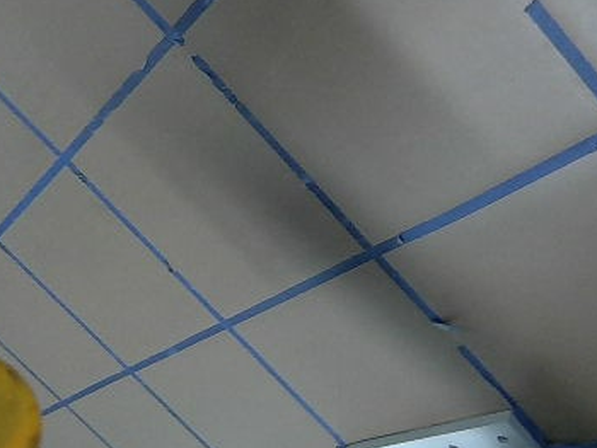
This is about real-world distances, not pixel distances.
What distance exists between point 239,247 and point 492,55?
332 mm

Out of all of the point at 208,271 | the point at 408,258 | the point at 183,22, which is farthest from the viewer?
the point at 208,271

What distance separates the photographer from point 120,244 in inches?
33.24

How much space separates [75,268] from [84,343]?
157mm

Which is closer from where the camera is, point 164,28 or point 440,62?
point 440,62

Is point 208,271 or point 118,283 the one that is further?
point 118,283

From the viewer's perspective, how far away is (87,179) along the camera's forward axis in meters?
0.799

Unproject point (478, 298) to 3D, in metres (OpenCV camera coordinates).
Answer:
(0.144, 0.060, 0.641)

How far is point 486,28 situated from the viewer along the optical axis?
489 mm

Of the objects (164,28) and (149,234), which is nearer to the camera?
(164,28)

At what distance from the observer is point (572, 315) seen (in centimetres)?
60.3

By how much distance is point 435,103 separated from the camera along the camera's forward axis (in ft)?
1.777

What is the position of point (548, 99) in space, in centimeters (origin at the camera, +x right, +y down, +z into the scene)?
(15.7, -7.8, 50.0)

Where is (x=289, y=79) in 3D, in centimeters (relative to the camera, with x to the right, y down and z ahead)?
(-0.7, -10.8, 59.1)

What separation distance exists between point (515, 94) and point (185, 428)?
711 mm

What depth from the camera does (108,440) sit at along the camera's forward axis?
1208 mm

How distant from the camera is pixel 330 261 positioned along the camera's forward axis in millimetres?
699

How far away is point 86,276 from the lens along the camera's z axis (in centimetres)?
92.7

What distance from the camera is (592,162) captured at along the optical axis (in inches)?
20.22

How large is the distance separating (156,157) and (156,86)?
8.3 centimetres

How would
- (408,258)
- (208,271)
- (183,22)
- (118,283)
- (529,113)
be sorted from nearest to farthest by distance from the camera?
(529,113)
(183,22)
(408,258)
(208,271)
(118,283)

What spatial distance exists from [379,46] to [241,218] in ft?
0.796

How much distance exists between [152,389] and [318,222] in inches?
18.12
